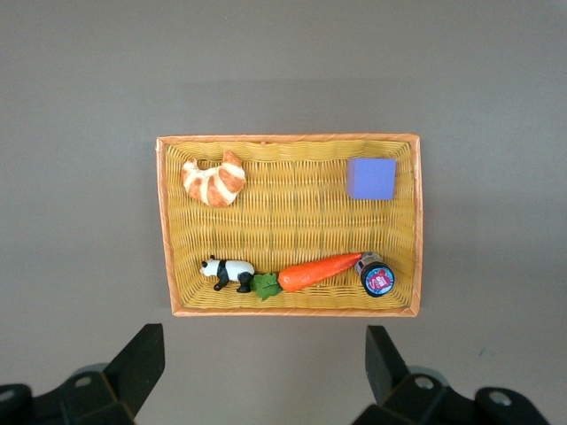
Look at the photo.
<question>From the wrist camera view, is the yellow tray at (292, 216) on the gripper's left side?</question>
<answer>no</answer>
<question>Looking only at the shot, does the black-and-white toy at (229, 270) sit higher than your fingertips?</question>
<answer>yes</answer>
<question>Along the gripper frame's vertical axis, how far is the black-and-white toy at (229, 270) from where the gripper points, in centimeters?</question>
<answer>6.2 centimeters down</answer>
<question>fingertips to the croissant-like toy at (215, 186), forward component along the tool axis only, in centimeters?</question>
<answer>37.5 centimeters</answer>
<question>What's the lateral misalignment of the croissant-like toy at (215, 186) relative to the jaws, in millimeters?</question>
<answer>99 millimeters left</answer>
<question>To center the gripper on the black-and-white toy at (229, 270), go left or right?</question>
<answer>left</answer>
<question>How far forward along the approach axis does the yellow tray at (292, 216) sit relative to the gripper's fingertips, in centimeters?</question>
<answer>42.2 centimeters</answer>
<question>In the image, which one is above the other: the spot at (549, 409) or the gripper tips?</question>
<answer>the gripper tips</answer>
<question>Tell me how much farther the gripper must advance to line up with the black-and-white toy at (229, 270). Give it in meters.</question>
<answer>0.398 meters</answer>
